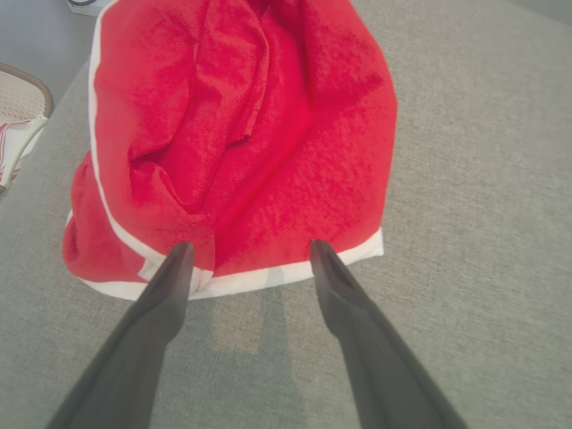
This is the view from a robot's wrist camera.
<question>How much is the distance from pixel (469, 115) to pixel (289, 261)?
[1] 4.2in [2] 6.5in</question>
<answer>[2] 6.5in</answer>
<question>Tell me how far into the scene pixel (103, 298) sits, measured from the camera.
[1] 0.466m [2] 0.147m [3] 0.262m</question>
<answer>[2] 0.147m</answer>
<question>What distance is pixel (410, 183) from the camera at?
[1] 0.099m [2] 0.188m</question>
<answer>[2] 0.188m</answer>
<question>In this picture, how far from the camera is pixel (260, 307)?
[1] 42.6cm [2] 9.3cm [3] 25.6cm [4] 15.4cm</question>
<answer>[4] 15.4cm</answer>
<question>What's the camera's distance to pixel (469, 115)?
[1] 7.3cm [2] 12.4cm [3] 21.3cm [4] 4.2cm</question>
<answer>[3] 21.3cm</answer>
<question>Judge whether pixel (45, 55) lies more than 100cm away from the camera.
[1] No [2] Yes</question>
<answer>[1] No</answer>
